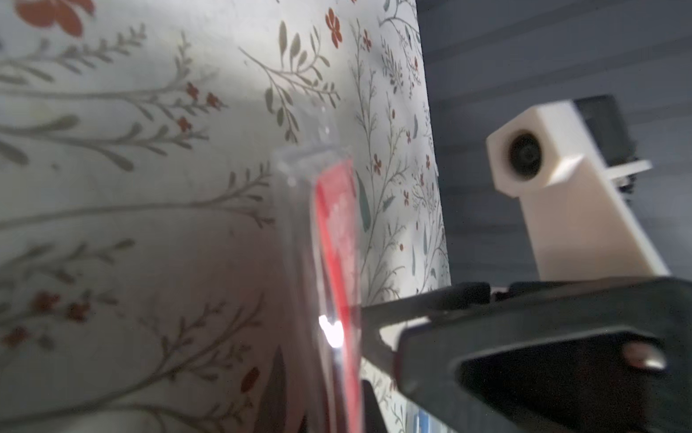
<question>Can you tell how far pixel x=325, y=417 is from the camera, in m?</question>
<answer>Pixel x=325, y=417 sits about 0.074 m away.</answer>
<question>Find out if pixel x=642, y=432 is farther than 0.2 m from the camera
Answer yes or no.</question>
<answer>no</answer>
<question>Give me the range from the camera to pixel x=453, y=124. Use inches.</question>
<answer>Roughly 16.0 in from the viewpoint.</answer>
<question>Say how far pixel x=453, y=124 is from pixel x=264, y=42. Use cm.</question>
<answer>The distance is about 34.4 cm.</answer>
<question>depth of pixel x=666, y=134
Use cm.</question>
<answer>Depth: 32.0 cm.</answer>
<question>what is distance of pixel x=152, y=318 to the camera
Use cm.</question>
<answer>Looks like 7.1 cm.</answer>
